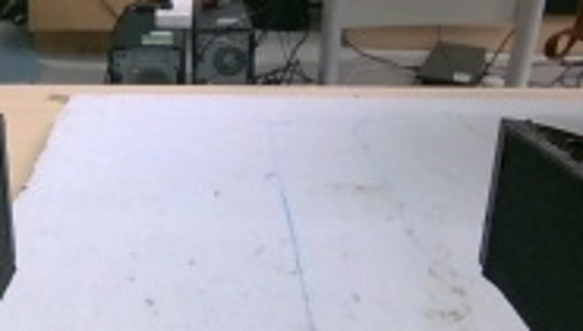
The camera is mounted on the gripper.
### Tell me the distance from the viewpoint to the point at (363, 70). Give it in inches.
About 99.4 inches.

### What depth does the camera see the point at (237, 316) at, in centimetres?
About 26.2 centimetres.

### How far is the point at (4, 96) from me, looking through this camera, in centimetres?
About 46.7 centimetres.

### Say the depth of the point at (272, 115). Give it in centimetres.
About 43.5 centimetres.

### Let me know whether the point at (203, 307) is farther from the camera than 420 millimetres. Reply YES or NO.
NO.

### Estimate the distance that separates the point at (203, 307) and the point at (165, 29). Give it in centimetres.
About 139.2 centimetres.

